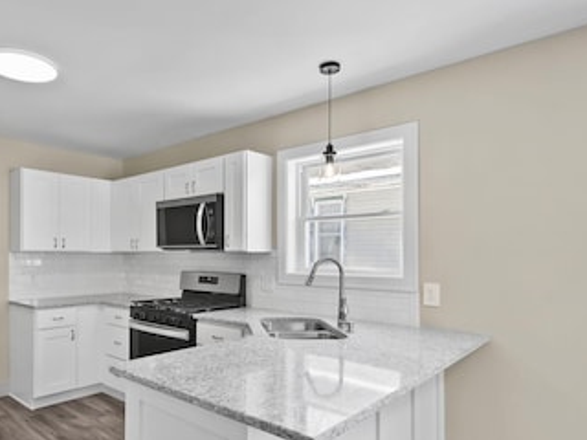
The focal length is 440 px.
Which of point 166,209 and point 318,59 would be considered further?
point 166,209

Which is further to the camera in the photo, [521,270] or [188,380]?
[521,270]

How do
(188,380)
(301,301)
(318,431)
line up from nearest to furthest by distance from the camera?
(318,431) → (188,380) → (301,301)

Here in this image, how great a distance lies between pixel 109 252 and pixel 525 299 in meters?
3.69

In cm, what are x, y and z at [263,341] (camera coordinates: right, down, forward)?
(-17, 62, 214)

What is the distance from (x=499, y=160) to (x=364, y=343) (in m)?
1.26

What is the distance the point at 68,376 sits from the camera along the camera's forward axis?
3561 millimetres

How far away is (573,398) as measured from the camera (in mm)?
2316

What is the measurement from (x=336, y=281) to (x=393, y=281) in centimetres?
43

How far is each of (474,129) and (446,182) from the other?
0.32 m

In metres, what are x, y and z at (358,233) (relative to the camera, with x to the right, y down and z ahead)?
(0.41, 0.11, 3.15)

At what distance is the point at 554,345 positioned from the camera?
2383mm

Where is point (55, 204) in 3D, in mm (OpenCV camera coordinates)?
(-2311, -143, 3951)

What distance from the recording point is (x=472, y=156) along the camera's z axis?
8.86 feet

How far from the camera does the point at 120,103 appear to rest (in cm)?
317

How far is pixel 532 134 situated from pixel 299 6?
1.38 metres

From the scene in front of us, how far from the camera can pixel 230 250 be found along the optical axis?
3336mm

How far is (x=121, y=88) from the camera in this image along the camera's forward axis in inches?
115

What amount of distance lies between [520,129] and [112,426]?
3349 mm

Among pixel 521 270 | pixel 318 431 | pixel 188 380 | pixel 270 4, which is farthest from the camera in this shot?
pixel 521 270

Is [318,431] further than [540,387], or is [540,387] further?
[540,387]

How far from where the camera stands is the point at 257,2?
207cm

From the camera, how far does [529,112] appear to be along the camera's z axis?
8.42ft
